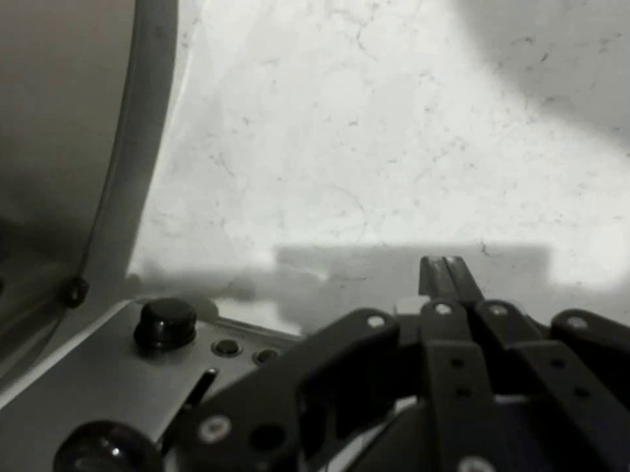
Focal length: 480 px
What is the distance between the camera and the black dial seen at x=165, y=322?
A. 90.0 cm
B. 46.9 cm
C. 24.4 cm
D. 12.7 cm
C

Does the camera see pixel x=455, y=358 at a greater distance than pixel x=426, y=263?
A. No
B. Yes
A

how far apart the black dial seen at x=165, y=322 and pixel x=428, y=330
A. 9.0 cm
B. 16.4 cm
B

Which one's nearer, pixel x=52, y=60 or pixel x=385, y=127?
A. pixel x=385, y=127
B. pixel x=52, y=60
B

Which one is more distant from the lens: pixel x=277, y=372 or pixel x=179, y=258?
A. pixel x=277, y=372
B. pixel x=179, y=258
B

